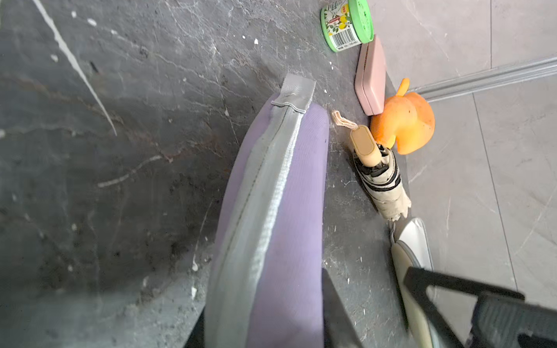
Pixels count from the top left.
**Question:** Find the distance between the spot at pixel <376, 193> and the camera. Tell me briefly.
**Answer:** That's 37.5 centimetres.

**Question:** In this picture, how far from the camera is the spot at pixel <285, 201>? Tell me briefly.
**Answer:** Estimated at 7.4 centimetres.

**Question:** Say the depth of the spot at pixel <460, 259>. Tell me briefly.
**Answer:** 66.6 centimetres or so.

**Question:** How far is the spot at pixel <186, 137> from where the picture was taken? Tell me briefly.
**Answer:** Its depth is about 15.6 centimetres.

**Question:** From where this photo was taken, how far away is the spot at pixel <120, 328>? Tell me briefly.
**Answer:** 12.3 centimetres or so.

